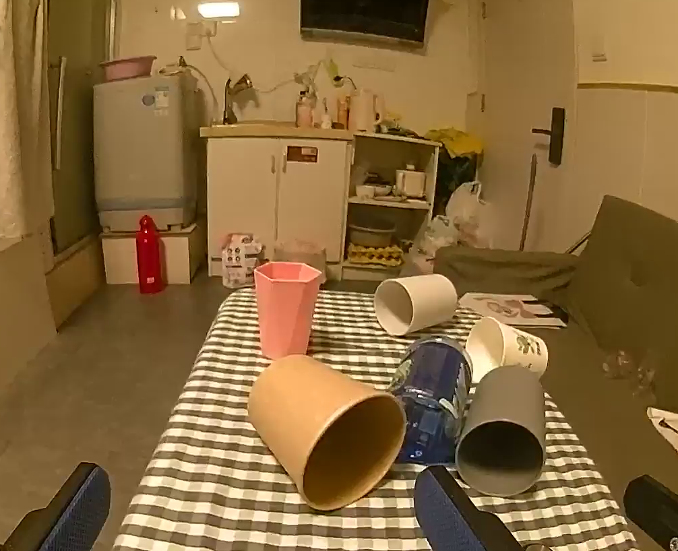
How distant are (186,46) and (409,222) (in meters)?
1.666

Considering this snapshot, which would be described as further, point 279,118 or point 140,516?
point 279,118

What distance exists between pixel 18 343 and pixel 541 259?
1.843 meters

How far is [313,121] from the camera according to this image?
2.084m

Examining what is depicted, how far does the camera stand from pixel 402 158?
232.3cm

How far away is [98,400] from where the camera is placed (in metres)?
1.049

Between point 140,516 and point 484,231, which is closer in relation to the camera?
point 140,516

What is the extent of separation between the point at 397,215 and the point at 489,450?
2129 millimetres

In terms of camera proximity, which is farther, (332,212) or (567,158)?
(332,212)

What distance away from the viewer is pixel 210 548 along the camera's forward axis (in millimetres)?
201

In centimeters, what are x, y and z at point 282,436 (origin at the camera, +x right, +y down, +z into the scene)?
(-3.4, 10.1, 24.7)

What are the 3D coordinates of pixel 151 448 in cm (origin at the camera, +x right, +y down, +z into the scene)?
(-47.3, 43.5, 91.3)

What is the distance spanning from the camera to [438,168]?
2.249 metres

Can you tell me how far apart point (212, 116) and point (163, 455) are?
2.315 metres

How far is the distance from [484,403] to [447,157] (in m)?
2.141

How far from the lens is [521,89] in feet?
5.990

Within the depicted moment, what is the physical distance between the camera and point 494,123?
7.019 feet

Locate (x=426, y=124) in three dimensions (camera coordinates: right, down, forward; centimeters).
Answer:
(56.3, -94.1, 242.7)

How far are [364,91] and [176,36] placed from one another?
1.143 meters

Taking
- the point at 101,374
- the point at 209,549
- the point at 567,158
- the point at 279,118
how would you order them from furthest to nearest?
the point at 279,118 > the point at 567,158 > the point at 101,374 > the point at 209,549

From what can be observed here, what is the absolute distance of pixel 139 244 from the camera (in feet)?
5.928

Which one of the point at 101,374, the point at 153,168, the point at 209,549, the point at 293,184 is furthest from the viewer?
the point at 293,184

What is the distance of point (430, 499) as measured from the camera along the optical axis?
0.100m
